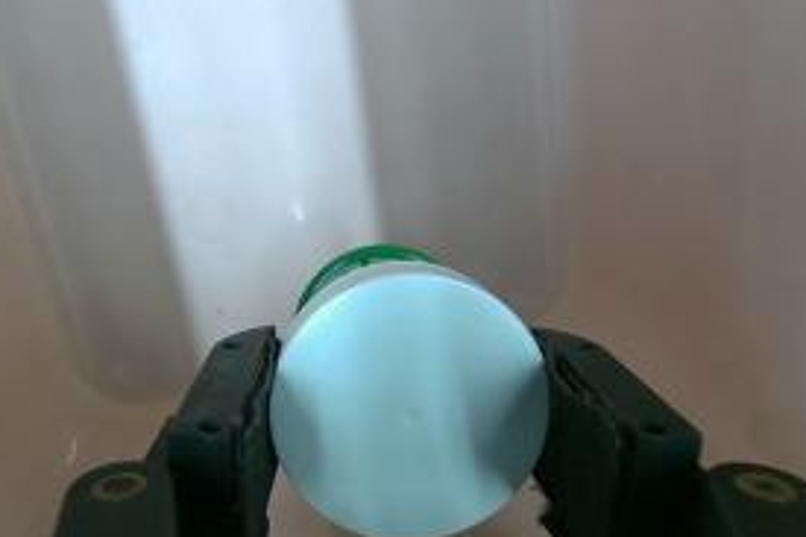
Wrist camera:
Question: What's the small bottle at <408, 406>'s width in mm?
Answer: About 34 millimeters.

